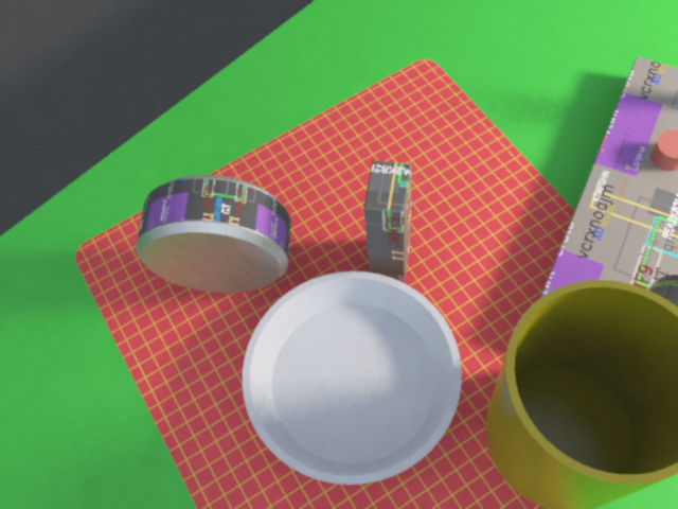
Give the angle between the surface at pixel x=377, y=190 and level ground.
0°
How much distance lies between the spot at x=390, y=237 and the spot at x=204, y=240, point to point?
98 millimeters
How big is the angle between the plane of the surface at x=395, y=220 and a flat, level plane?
90°
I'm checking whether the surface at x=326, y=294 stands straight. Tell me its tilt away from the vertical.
30°
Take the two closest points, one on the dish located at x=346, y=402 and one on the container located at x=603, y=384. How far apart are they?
16 millimeters
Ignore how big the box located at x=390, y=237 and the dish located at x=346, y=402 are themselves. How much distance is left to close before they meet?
5 millimeters
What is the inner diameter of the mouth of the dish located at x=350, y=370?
111 millimeters
